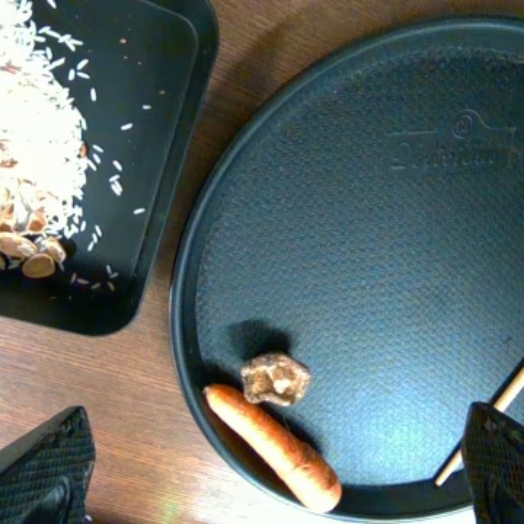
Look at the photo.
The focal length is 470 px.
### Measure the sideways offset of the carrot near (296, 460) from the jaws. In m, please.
Right 0.01m

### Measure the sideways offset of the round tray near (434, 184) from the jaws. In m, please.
Right 0.10m

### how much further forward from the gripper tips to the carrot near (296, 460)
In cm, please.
Roughly 16cm

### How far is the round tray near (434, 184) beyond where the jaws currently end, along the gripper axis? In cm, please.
Roughly 23cm

